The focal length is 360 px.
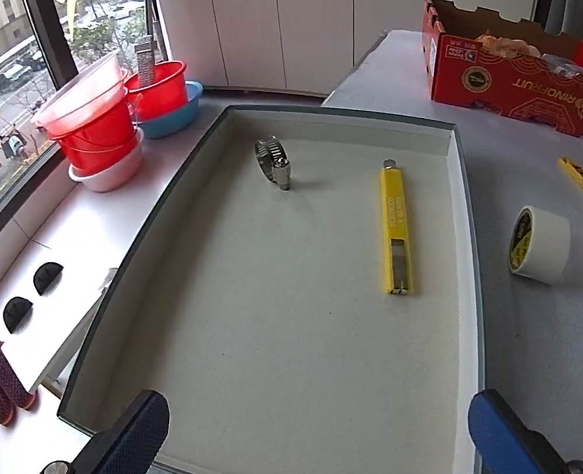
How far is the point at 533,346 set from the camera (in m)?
0.179

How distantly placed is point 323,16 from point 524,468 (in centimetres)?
136.1

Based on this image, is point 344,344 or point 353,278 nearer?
point 344,344

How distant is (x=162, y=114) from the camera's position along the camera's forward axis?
1.352 m

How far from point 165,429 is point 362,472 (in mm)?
103

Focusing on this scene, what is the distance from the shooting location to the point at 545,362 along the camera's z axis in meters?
0.171

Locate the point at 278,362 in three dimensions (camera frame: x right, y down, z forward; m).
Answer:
(-0.008, 0.068, 0.188)

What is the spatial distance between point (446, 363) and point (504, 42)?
1.557 ft

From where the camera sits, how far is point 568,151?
0.315m

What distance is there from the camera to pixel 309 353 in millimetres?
189

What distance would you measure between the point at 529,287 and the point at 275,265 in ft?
0.578

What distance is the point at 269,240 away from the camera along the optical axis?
9.67 inches

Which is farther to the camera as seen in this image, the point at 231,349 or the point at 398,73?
the point at 398,73

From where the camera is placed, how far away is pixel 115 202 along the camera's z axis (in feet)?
3.919

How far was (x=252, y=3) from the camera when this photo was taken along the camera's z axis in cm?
116.8

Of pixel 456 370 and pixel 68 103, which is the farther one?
pixel 68 103

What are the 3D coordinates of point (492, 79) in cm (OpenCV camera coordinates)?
(21.8, -18.7, 33.2)
